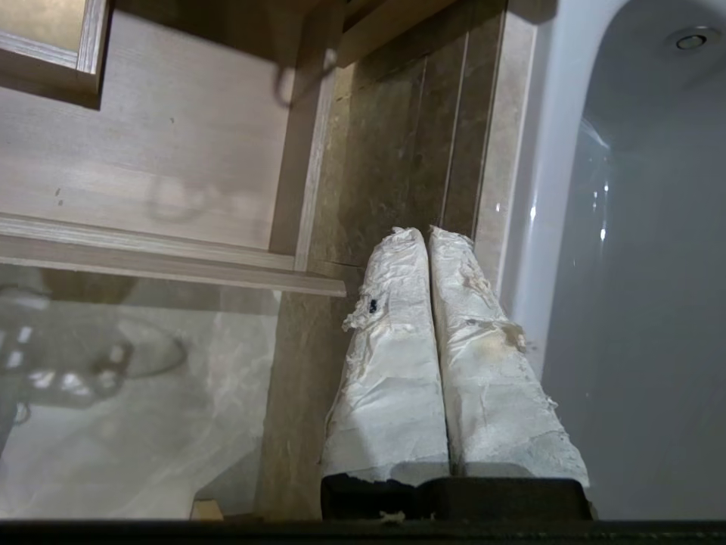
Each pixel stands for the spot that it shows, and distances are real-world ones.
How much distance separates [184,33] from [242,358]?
584 mm

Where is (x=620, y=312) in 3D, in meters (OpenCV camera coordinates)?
(0.584, 0.091, 1.075)

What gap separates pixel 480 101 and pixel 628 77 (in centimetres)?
52.9

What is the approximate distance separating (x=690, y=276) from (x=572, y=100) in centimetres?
63.9

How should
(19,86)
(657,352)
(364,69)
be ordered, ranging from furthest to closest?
(657,352) → (364,69) → (19,86)

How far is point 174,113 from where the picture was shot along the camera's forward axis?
653 mm

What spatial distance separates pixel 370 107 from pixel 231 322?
19.15 inches

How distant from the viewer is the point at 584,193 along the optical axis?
108.4 cm

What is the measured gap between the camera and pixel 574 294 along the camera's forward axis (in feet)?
3.554

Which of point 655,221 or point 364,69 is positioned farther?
point 655,221

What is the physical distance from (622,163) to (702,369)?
1.562 feet

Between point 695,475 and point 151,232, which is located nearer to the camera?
point 151,232

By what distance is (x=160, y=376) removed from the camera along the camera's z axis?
2.978 ft

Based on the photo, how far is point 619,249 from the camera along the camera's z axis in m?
1.087

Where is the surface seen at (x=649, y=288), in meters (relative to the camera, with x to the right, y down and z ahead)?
(0.623, 0.034, 1.027)

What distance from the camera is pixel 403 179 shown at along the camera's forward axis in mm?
646

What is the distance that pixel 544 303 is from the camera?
0.524 meters

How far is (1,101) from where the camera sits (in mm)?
567

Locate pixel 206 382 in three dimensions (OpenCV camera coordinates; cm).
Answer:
(-30.0, 21.1, 94.6)

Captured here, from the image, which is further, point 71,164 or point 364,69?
point 364,69

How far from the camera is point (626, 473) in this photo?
104.2 cm

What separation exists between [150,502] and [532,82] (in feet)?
3.104

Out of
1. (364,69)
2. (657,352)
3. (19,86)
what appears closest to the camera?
(19,86)
